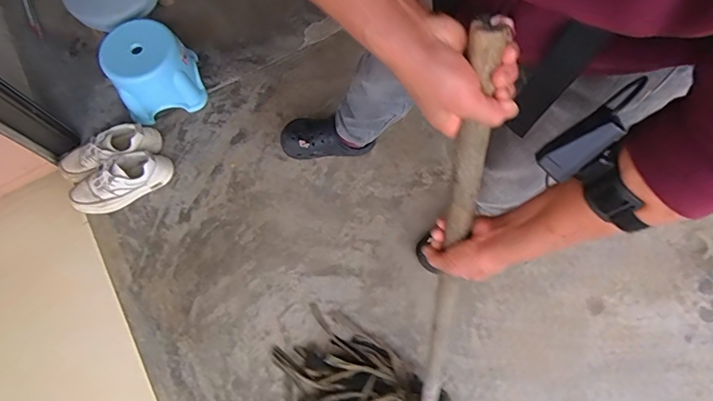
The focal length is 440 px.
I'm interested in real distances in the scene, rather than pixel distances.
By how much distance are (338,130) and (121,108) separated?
67.3 cm

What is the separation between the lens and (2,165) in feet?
3.680

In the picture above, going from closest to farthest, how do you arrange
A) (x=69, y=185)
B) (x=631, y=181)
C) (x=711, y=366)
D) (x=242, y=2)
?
(x=631, y=181)
(x=711, y=366)
(x=69, y=185)
(x=242, y=2)

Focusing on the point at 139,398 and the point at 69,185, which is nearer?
the point at 139,398

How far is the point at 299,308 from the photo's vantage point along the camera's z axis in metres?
1.111

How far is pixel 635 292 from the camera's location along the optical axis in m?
1.106

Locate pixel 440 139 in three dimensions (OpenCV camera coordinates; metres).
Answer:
(0.236, -0.171, 1.249)

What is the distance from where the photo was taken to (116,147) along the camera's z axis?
1.190 meters

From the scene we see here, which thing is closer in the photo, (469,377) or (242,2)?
(469,377)

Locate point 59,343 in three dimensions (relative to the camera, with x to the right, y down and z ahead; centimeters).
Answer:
(-72.7, 34.9, 108.2)

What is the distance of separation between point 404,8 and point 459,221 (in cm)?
23.7

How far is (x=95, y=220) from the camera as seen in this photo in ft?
3.860

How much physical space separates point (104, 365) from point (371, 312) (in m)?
0.659

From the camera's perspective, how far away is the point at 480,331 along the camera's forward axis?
3.571 ft

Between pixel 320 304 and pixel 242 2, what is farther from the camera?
pixel 242 2

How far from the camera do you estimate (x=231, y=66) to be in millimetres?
1326

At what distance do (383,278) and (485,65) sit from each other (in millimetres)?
847

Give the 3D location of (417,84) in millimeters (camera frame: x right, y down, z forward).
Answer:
(47, -89, 341)

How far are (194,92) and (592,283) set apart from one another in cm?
118.7

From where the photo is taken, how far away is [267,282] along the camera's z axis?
1127 millimetres

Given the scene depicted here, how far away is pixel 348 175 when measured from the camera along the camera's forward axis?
1216 mm

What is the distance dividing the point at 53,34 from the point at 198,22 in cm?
43.9

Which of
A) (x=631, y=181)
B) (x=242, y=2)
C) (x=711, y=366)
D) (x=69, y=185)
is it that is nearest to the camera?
(x=631, y=181)
